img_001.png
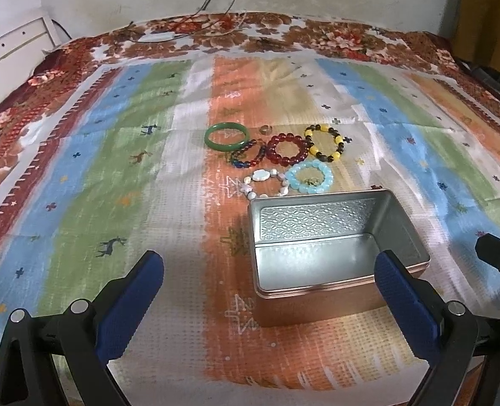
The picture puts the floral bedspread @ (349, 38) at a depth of 84.1 cm.
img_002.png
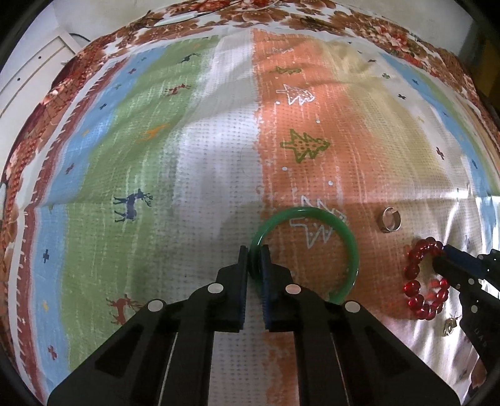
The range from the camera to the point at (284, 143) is 15.2 cm.
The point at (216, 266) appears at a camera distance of 11.4 cm.
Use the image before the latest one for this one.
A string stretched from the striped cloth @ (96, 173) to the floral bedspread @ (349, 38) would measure 101.8 cm.
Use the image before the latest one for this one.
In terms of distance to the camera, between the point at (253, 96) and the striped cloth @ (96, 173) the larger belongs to the point at (253, 96).
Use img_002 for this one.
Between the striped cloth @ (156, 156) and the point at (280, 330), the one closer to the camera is the point at (280, 330).
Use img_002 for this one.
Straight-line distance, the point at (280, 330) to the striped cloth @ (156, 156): 15.4 cm.
